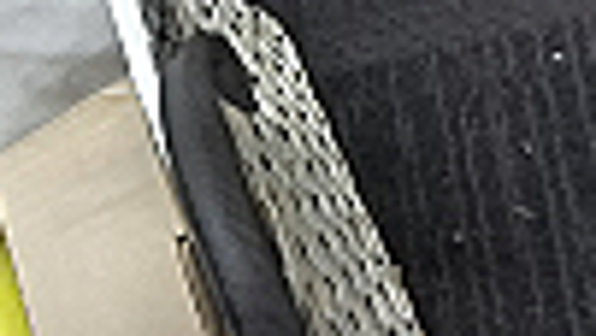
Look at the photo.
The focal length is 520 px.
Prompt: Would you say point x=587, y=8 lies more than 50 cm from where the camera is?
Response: No

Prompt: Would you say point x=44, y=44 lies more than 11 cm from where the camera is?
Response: Yes

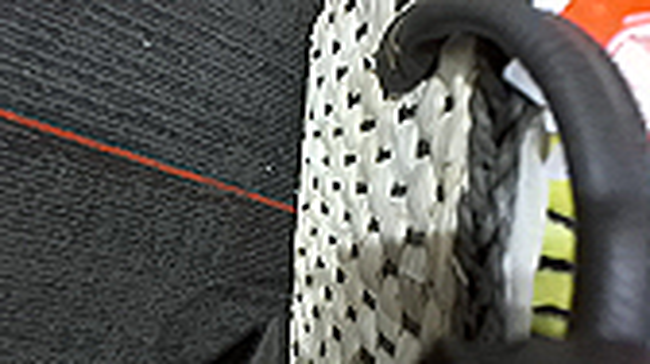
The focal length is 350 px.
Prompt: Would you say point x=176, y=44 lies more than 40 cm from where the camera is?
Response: No

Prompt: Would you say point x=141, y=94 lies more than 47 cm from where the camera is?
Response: No

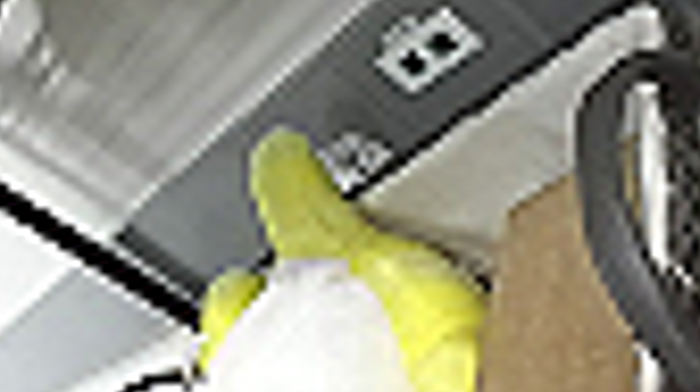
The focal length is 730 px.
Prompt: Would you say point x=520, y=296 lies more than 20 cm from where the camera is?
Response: Yes

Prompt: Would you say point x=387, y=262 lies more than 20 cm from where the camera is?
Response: Yes

